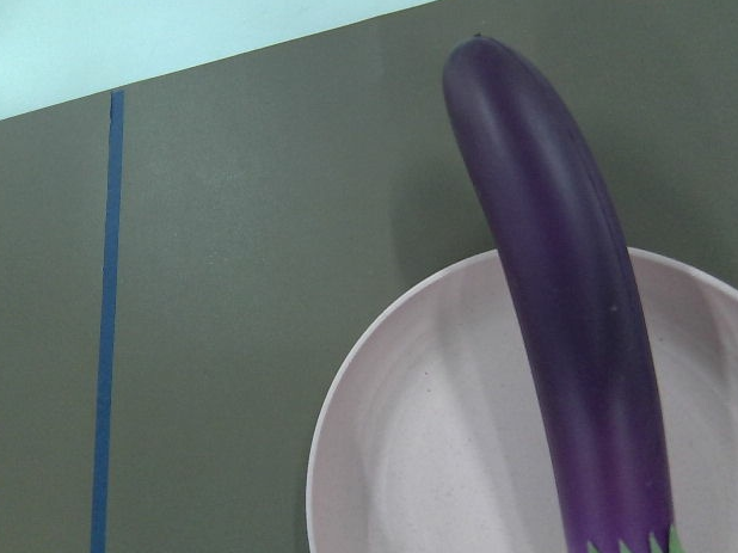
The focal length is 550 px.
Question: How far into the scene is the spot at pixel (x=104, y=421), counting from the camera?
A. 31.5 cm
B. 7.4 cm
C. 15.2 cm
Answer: A

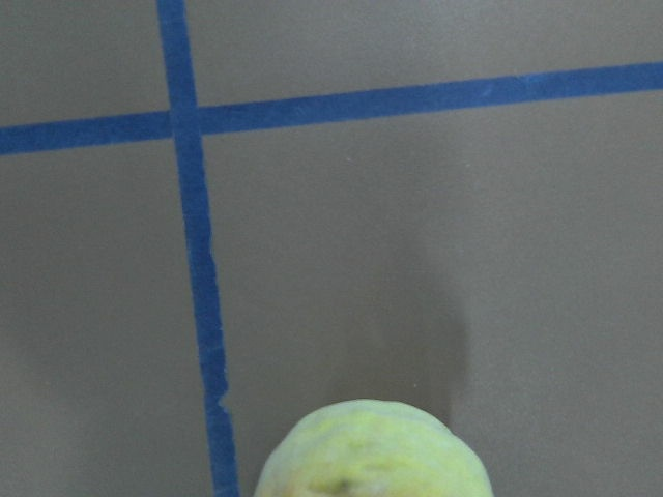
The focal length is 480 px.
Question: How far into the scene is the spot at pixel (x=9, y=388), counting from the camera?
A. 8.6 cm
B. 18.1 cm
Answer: B

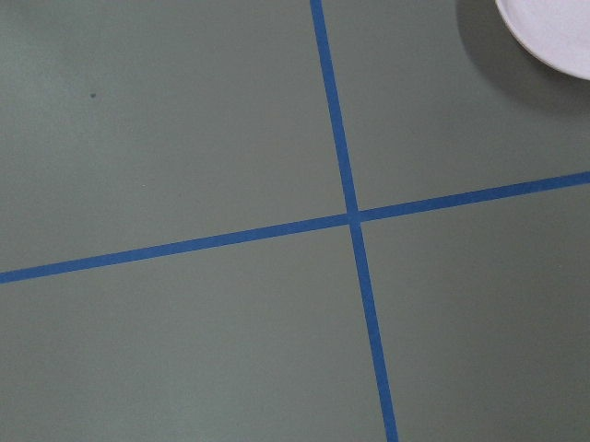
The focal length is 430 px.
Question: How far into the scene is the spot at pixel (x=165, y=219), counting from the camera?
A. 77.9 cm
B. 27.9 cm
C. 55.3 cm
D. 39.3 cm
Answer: D

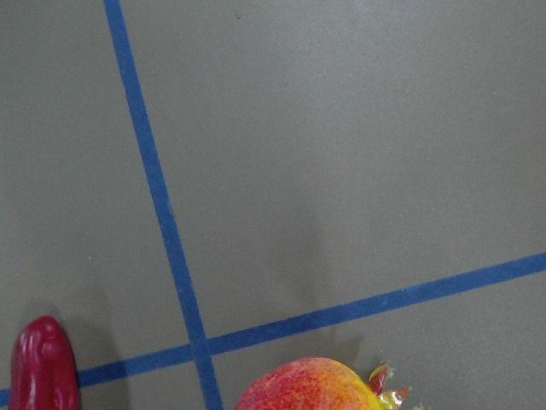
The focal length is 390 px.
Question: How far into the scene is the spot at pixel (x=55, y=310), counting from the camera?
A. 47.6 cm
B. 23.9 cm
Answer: B

